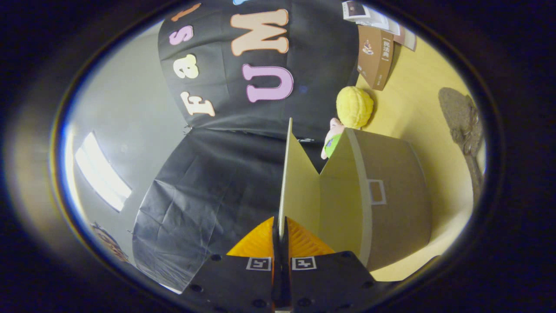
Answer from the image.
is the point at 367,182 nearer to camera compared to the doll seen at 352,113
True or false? true
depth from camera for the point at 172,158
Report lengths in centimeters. roughly 99.0 cm
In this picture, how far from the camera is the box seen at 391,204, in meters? roughly 0.128 m
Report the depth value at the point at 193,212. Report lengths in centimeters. roughly 69.1 cm
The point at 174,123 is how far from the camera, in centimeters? roughly 124.8 cm
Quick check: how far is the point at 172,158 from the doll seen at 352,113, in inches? roughly 52.5 in
